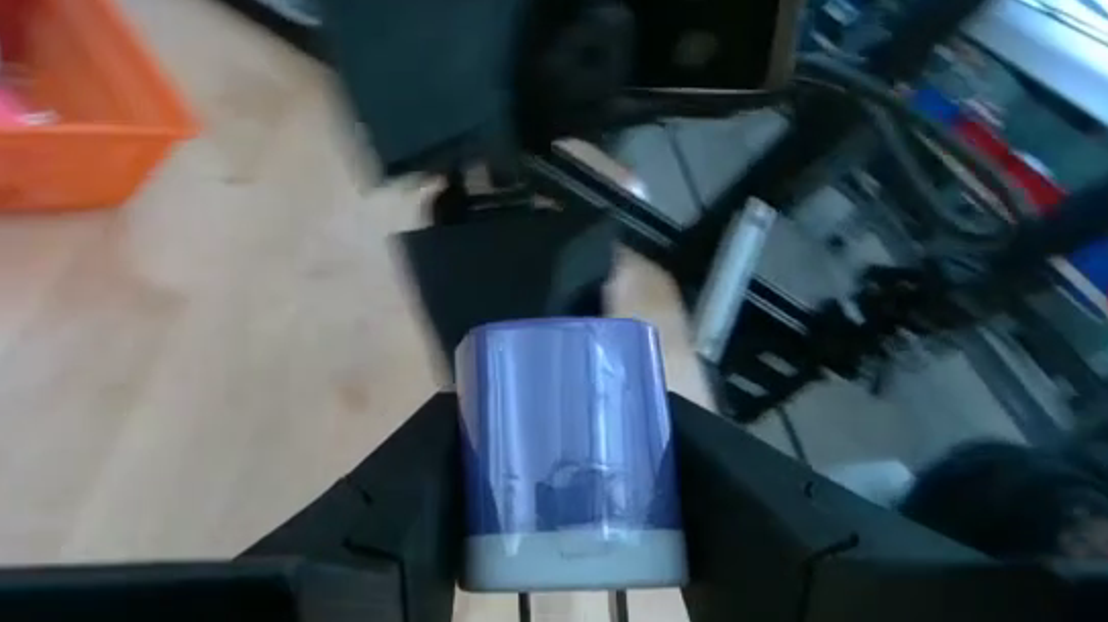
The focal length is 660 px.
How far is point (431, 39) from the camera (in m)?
0.096
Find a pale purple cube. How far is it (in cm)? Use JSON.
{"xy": [566, 451], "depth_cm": 8.2}
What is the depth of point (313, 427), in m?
0.289
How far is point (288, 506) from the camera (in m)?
0.259
